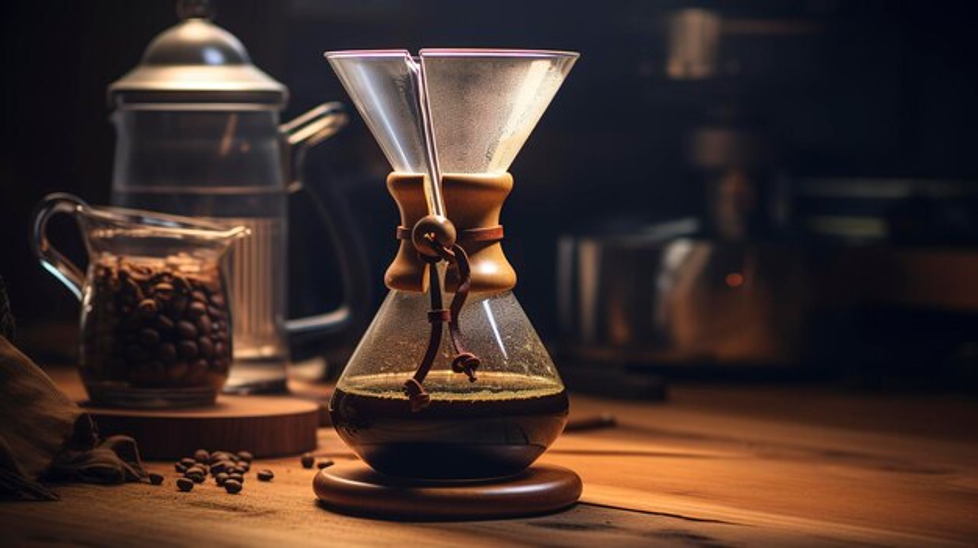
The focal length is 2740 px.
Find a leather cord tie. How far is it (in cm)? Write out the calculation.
Pixel: (444, 314)
Edge pixels: (424, 408), (460, 233)
Size in pixels = sqrt((460 - 424)**2 + (408 - 233)**2) = 179 px
Actual size ~ 8.8 cm
Depth = focal length * actual size / size in pixels = 2740 * 8.8 / 179 = 134.7 cm
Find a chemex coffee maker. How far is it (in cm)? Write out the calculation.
Pixel: (450, 302)
Edge pixels: (446, 512), (450, 53)
Size in pixels = sqrt((450 - 446)**2 + (512 - 53)**2) = 459 px
Actual size ~ 23.4 cm
Depth = focal length * actual size / size in pixels = 2740 * 23.4 / 459 = 139.7 cm
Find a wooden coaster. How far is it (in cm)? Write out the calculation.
Pixel: (444, 495)
Edge pixels: (313, 489), (578, 495)
Size in pixels = sqrt((578 - 313)**2 + (495 - 489)**2) = 265 px
Actual size ~ 13.4 cm
Depth = focal length * actual size / size in pixels = 2740 * 13.4 / 265 = 138.6 cm
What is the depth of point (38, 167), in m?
2.216
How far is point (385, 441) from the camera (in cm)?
138.4
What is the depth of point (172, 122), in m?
1.793
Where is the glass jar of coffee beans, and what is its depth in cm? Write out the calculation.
Pixel: (155, 331)
Edge pixels: (150, 406), (160, 258)
Size in pixels = sqrt((160 - 150)**2 + (406 - 258)**2) = 148 px
Actual size ~ 8.7 cm
Depth = focal length * actual size / size in pixels = 2740 * 8.7 / 148 = 161.1 cm
